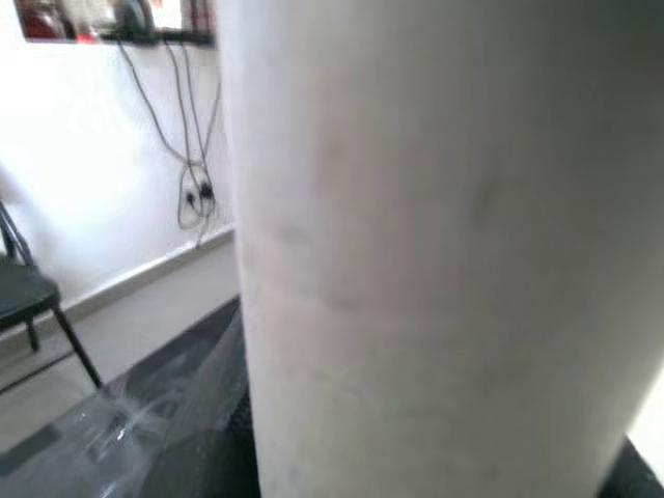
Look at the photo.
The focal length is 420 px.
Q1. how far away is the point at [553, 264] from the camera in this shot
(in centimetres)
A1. 4.8 cm

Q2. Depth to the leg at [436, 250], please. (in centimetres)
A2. 4.9 cm

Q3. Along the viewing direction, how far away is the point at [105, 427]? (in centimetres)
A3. 22.1 cm

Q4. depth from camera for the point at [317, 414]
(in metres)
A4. 0.060 m

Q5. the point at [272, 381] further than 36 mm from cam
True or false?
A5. true

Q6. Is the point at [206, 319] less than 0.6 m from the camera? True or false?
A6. true

